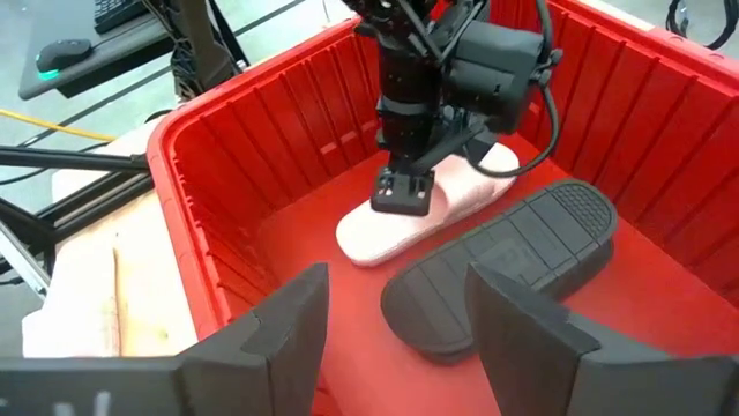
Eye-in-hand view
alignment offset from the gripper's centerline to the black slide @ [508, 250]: 12cm to the right and 10cm down
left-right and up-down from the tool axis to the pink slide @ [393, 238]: 2cm to the right and 14cm down
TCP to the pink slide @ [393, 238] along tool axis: 32cm
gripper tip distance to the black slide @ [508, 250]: 27cm
